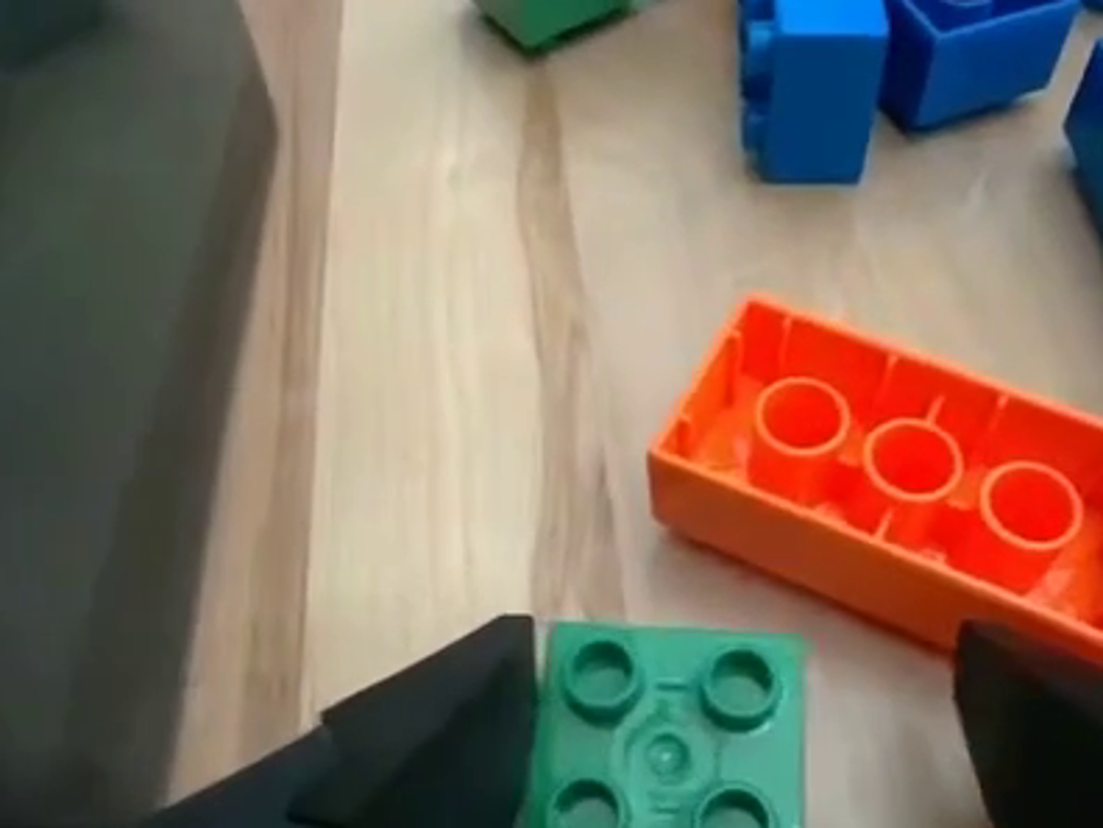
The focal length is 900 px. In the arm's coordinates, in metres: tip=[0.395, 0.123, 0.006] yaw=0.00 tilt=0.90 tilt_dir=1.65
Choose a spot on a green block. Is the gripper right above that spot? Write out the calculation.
Green block: pixel (664, 790)
Going straight down, the gripper lands at: (759, 645)
Offset right in the picture ≈ -0.012 m
Offset up in the picture ≈ -0.017 m
Picture right, in the arm's axes = (cos(yaw), sin(yaw)) = (cos(0.00), sin(0.00)) = (1.000, 0.000)
Picture up, in the arm's axes = (-sin(yaw), cos(yaw)) = (0.000, 1.000)
Move = offset right × picture right + offset up × picture up = -0.012 × (1.000, 0.000) + (-0.017) × (0.000, 1.000) = (-0.012, -0.017) m
Target = tip + move = (0.395, 0.123) + (-0.012, -0.017) = (0.383, 0.106) m
Distance to move = √((-0.012)² + (-0.017)²) = 0.021 m
Lined up (within 0.02 m)? 0.021 ≥ 0.02, so no
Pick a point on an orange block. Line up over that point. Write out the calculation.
Orange block: pixel (906, 486)
Going straight down, the gripper lands at: (759, 645)
Offset right in the picture ≈ 0.020 m
Offset up in the picture ≈ 0.022 m
Picture right, in the arm's axes = (cos(yaw), sin(yaw)) = (cos(0.00), sin(0.00)) = (1.000, 0.000)
Picture up, in the arm's axes = (-sin(yaw), cos(yaw)) = (0.000, 1.000)
Move = offset right × picture right + offset up × picture up = 0.020 × (1.000, 0.000) + 0.022 × (0.000, 1.000) = (0.020, 0.022) m
Target = tip + move = (0.395, 0.123) + (0.020, 0.022) = (0.415, 0.145) m
Distance to move = √(0.020² + 0.022²) = 0.030 m
Lined up before the move (within 0.02 m)? 0.030 ≥ 0.02, so no
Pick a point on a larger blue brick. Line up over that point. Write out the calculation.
Larger blue brick: pixel (814, 32)
Going straight down, the gripper lands at: (759, 645)
Offset right in the picture ≈ 0.014 m
Offset up in the picture ≈ 0.104 m
Picture right, in the arm's axes = (cos(yaw), sin(yaw)) = (cos(0.00), sin(0.00)) = (1.000, 0.000)
Picture up, in the arm's axes = (-sin(yaw), cos(yaw)) = (0.000, 1.000)
Move = offset right × picture right + offset up × picture up = 0.014 × (1.000, 0.000) + 0.104 × (0.000, 1.000) = (0.014, 0.104) m
Target = tip + move = (0.395, 0.123) + (0.014, 0.104) = (0.409, 0.227) m
Distance to move = √(0.014² + 0.104²) = 0.105 m
Lined up before the move (within 0.02 m)? 0.105 ≥ 0.02, so no
